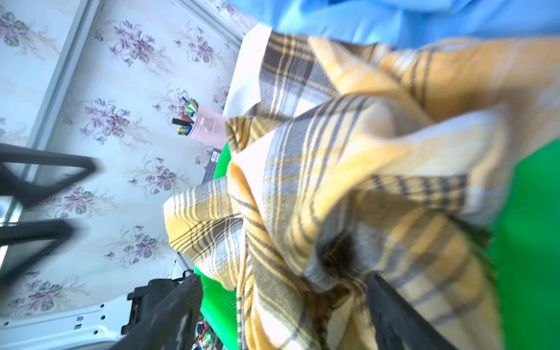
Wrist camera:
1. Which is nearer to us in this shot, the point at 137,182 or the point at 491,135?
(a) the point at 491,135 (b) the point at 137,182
(a) the point at 491,135
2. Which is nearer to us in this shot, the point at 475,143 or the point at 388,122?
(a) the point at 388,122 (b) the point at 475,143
(b) the point at 475,143
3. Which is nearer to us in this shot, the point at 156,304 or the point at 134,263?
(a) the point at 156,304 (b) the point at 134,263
(a) the point at 156,304
